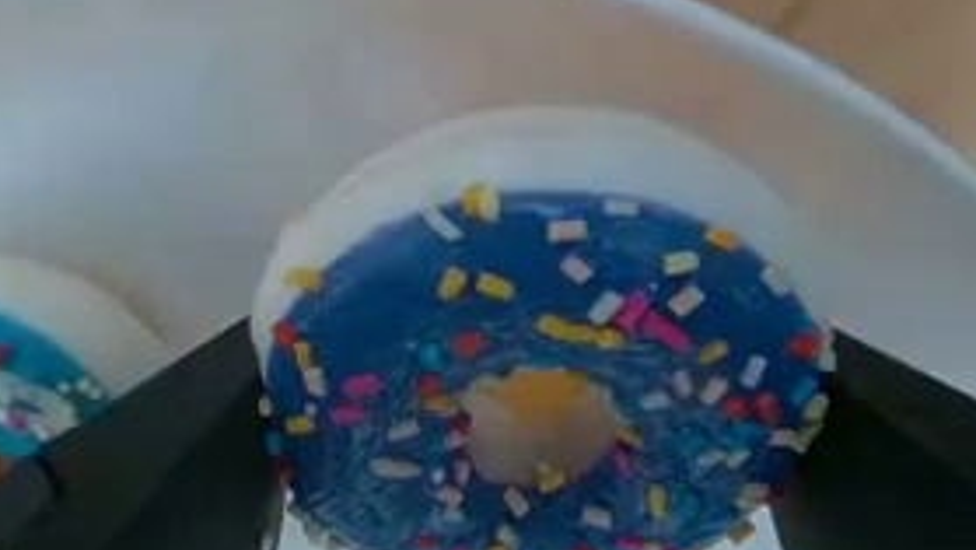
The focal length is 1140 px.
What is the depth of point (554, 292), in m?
0.082
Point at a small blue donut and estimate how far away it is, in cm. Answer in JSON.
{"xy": [578, 282], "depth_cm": 8.1}
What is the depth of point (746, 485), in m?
0.088
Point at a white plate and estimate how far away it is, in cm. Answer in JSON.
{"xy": [75, 89], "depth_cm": 9.4}
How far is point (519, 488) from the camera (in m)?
0.089
